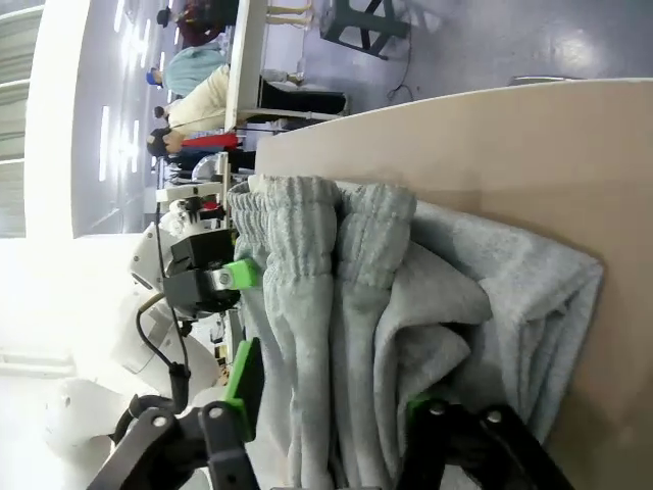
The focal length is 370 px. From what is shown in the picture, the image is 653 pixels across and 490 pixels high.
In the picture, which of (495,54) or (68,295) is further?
(68,295)

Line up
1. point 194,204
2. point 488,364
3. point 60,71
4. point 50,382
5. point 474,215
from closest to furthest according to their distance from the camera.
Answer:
1. point 488,364
2. point 474,215
3. point 194,204
4. point 60,71
5. point 50,382

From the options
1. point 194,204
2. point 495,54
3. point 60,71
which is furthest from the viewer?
point 60,71

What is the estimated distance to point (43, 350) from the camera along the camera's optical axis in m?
3.468

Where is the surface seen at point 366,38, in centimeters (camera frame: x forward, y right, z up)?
(182.9, 22.7, 122.1)

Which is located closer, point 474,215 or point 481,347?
point 481,347

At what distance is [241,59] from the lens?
4.701 ft

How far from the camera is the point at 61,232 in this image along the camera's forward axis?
11.088 ft

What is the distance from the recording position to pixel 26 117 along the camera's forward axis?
2890 mm

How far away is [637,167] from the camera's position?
0.230ft

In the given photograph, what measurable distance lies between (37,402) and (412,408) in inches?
189.70

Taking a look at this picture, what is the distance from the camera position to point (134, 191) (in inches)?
233.54

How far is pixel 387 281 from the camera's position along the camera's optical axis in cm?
10.7

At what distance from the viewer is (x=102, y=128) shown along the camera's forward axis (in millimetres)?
4155

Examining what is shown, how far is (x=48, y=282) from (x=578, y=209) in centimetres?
466.4

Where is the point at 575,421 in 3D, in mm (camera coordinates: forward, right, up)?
(89, 78, -52)

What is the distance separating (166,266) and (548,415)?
37.5 cm

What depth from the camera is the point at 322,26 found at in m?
1.632

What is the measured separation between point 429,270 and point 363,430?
52 mm

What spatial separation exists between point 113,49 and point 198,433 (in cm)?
568.1

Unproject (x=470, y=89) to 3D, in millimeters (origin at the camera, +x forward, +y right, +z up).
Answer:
(1233, 547, 629)

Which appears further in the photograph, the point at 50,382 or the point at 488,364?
the point at 50,382

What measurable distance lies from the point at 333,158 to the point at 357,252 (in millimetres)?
209
